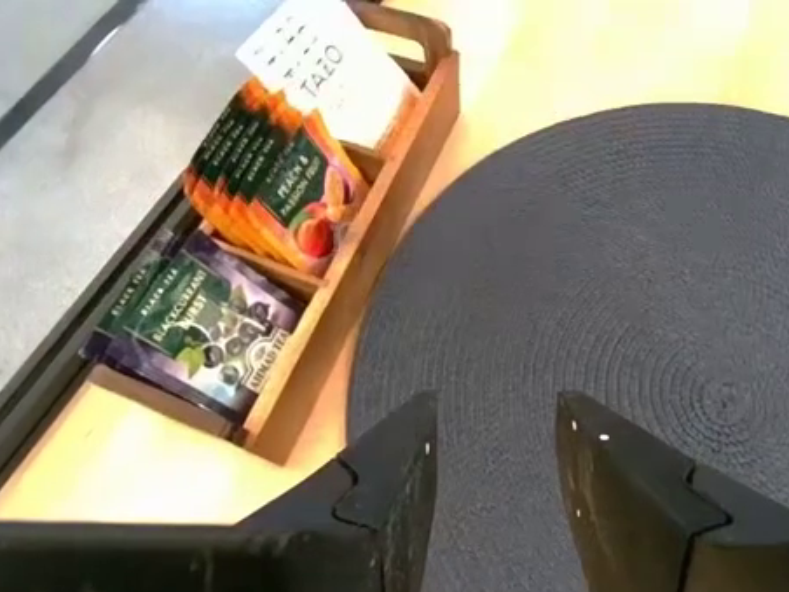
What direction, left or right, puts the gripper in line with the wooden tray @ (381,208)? Left
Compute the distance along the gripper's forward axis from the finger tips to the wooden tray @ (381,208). 0.202 meters
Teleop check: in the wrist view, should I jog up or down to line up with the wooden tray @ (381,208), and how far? 0.009 meters up
